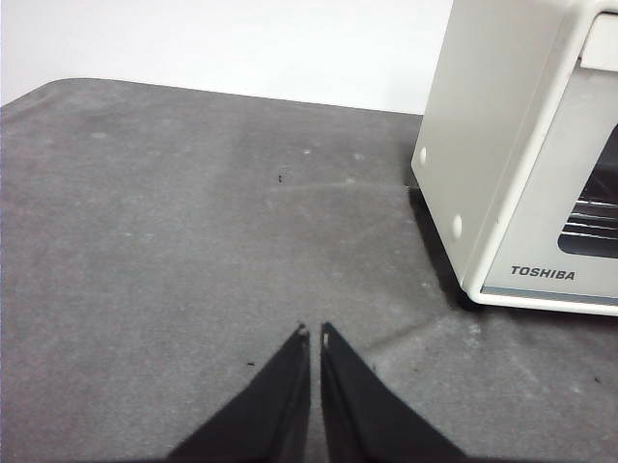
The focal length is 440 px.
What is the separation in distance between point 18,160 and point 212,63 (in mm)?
330

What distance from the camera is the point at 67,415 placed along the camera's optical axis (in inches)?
8.65

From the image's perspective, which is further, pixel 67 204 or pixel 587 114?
pixel 67 204

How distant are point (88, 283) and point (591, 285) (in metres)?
0.330

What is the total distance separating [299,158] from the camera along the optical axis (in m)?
0.514

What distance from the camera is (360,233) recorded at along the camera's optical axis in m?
0.390

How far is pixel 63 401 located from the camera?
8.88 inches

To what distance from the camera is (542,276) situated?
275 mm

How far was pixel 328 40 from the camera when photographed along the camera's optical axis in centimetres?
64.9

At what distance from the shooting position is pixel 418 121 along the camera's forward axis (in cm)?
68.1

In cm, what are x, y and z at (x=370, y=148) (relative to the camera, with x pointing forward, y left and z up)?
(56.4, -7.0, 10.8)

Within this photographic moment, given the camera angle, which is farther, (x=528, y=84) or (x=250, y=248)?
(x=250, y=248)

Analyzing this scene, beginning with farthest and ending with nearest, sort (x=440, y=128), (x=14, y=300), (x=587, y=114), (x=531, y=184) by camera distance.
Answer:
(x=440, y=128)
(x=14, y=300)
(x=531, y=184)
(x=587, y=114)

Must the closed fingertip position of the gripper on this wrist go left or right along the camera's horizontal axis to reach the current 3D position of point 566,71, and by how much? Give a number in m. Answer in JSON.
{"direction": "right", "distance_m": 0.114}

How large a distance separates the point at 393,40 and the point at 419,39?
38 mm

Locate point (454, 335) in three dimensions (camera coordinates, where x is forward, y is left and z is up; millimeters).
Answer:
(296, -93, -70)

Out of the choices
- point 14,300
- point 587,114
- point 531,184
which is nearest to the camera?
point 587,114

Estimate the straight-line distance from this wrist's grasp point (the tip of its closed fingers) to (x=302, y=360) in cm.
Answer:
2.5

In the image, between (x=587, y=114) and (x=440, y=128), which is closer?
(x=587, y=114)

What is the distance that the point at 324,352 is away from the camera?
0.101 meters

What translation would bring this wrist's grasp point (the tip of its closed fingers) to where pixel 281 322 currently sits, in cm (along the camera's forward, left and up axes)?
(16.5, 2.4, -3.0)

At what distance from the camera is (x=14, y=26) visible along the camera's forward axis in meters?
0.644

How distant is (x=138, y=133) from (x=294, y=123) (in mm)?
205

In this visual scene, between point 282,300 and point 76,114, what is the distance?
1.374ft

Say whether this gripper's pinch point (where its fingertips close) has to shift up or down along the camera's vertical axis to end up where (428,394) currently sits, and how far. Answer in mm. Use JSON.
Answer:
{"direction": "down", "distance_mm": 64}

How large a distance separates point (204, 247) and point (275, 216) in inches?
3.03

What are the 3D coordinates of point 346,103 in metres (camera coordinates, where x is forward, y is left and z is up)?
(0.703, -0.048, 0.206)
